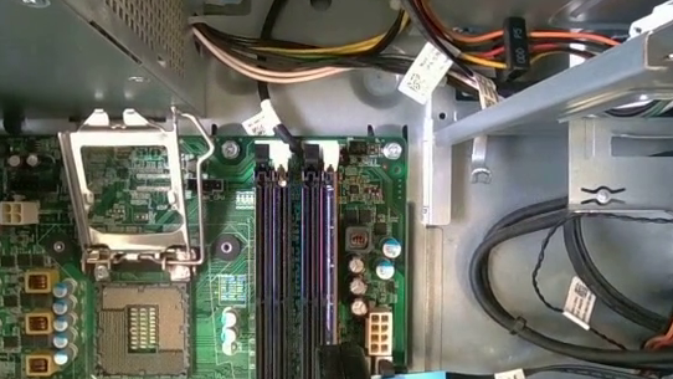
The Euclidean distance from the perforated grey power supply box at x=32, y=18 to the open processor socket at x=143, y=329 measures 15 cm.
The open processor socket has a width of 4 cm.
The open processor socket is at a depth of 22 cm.
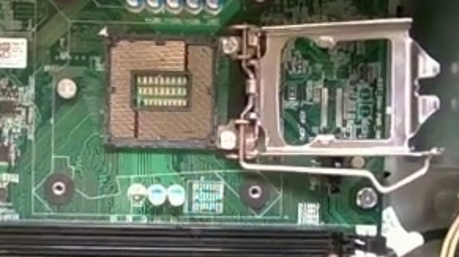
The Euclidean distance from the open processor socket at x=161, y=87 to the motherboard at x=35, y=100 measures 5 cm.
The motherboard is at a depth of 24 cm.
